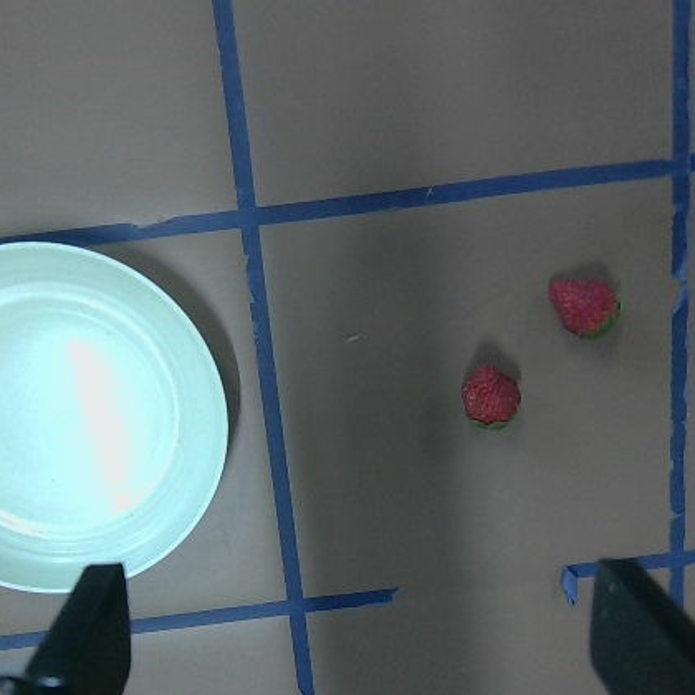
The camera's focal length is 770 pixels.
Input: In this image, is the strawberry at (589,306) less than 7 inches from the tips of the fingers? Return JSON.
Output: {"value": false}
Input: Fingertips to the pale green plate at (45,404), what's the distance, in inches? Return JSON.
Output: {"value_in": 12.6}
